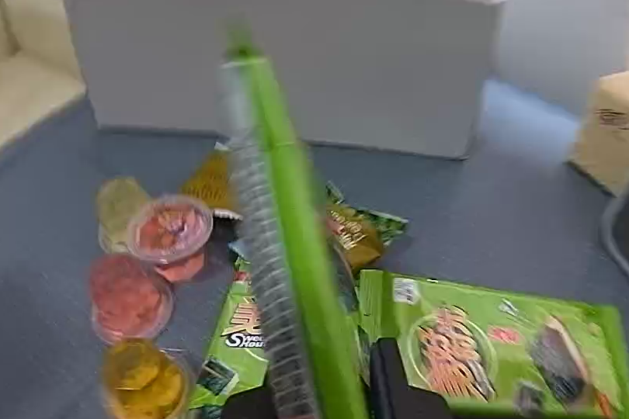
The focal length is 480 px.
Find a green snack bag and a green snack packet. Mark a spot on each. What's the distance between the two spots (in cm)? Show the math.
Green snack bag: pixel (310, 334), depth ≈ 7.7 cm
Green snack packet: pixel (495, 351), depth ≈ 20.4 cm
Gap in the image plane ≈ 8.8 cm
Depth gap = 20.4 - 7.7 = 12.7 cm
Distance = √(gap in the image plane² + depth gap²) = √(8.8² + 12.7²) = 15.5 cm
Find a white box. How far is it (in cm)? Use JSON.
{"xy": [375, 22], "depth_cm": 25.9}
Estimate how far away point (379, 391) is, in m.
0.09
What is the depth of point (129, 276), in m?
0.22
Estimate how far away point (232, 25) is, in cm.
26.9
